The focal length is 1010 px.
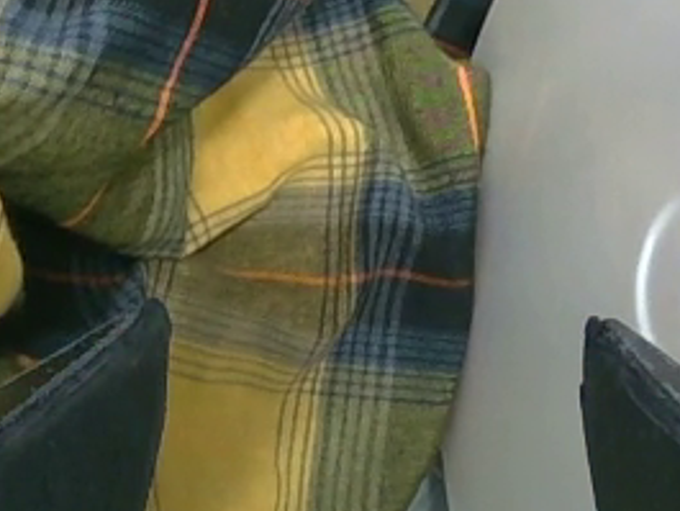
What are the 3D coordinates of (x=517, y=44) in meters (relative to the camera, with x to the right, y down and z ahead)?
(0.046, -0.054, 0.255)

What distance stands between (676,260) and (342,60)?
0.369 ft

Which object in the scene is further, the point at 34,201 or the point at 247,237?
the point at 247,237

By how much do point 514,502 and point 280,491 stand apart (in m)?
0.057

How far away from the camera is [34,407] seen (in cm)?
10.7

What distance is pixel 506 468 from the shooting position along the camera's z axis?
0.250 m

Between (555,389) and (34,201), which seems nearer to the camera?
(34,201)

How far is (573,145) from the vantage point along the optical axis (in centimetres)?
22.7

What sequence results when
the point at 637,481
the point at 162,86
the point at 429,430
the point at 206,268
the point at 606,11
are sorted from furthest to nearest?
the point at 429,430 > the point at 206,268 > the point at 606,11 > the point at 162,86 > the point at 637,481

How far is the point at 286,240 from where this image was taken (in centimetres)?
25.4

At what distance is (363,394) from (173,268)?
59 millimetres

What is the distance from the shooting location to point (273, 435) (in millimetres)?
249

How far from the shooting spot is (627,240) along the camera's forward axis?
0.681 ft

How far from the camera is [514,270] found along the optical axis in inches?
9.91

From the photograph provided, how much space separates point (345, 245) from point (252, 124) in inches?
1.48

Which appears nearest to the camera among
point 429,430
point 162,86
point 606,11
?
point 162,86

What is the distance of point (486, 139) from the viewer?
0.264 m

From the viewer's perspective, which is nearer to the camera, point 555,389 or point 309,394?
point 555,389

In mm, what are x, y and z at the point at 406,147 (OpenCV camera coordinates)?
(18, -28, 263)

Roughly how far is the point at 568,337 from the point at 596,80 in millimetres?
59

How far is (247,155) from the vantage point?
24.7 cm

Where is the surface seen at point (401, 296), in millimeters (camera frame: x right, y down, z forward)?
(16, 10, 258)

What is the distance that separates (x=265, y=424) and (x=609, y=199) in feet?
0.325
